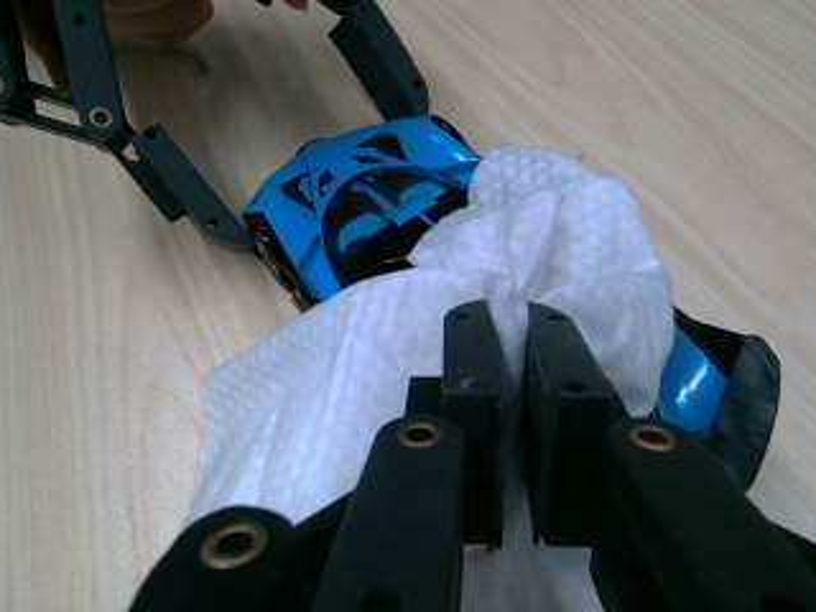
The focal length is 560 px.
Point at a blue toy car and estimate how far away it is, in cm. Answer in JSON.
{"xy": [342, 210], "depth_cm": 15.3}
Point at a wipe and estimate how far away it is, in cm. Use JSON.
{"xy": [544, 243], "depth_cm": 11.4}
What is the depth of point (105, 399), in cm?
14.8
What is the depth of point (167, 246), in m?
0.18
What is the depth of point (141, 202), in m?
0.19
